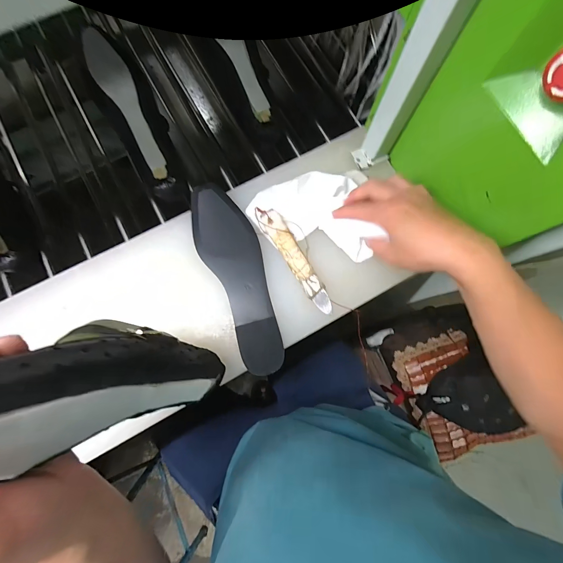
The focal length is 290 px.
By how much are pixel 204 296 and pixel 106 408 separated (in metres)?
0.213

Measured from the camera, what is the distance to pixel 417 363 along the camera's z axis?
608mm

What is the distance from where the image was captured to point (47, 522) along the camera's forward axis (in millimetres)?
162

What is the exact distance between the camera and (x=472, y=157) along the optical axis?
1.061 ft

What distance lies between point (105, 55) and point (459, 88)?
1.589 feet

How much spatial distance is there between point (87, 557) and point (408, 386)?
0.568 m

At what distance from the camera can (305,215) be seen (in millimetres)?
419

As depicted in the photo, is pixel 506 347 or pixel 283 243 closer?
pixel 506 347

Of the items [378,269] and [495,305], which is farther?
[378,269]

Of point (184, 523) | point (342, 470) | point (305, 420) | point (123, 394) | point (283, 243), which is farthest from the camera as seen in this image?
point (184, 523)

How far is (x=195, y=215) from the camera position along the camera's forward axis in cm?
42.2

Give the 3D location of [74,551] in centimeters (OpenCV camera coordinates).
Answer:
(-13.8, 18.0, 19.4)

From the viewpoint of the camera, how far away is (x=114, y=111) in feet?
1.464

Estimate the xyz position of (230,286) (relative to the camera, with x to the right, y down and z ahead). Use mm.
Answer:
(-70, 7, 400)

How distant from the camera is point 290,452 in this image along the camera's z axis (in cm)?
31.8

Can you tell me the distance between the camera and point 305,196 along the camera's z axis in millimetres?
420

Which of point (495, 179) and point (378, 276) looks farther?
point (378, 276)

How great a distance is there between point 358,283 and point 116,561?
371 millimetres

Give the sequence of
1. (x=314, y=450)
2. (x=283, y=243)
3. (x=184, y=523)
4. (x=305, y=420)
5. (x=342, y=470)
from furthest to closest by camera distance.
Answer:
(x=184, y=523) → (x=283, y=243) → (x=305, y=420) → (x=314, y=450) → (x=342, y=470)

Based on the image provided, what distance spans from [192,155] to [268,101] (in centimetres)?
37.1

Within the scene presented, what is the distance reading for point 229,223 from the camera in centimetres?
41.9

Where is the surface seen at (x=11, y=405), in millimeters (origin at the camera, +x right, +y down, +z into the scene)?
(-131, 60, 143)

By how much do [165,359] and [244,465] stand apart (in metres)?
0.188
